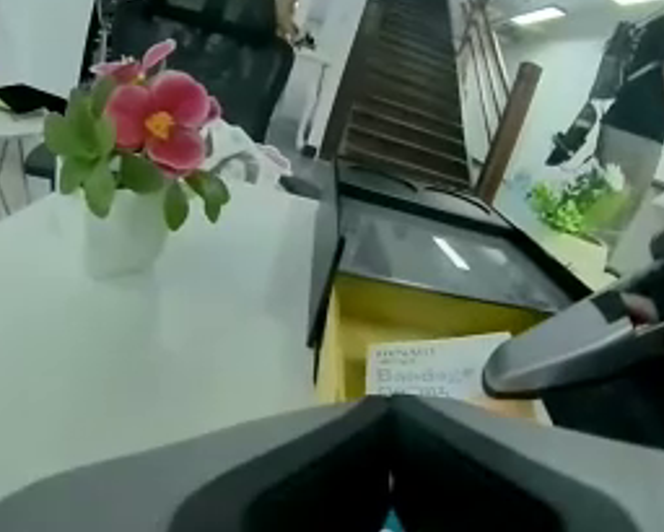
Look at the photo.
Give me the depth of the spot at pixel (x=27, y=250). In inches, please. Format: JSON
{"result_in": 10.1}
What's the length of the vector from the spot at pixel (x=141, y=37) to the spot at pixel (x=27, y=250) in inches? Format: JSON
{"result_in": 35.8}
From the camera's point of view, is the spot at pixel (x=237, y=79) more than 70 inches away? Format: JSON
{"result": false}
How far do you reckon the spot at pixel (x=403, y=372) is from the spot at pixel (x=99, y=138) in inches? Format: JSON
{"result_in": 8.0}
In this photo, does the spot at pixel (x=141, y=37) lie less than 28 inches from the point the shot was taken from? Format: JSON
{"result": false}
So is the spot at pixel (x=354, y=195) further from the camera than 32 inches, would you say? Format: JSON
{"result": false}
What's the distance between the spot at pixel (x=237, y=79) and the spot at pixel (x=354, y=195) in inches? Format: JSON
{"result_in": 33.6}
